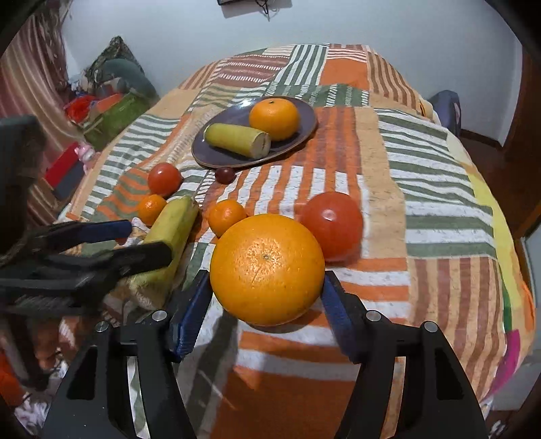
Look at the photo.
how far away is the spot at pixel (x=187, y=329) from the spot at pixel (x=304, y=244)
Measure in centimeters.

6.9cm

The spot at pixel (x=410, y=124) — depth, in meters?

0.230m

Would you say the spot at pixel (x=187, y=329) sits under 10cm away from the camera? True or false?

true

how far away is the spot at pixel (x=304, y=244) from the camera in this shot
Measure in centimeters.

10.6cm

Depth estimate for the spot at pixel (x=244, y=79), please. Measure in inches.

16.8in

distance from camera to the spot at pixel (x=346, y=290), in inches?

5.2in

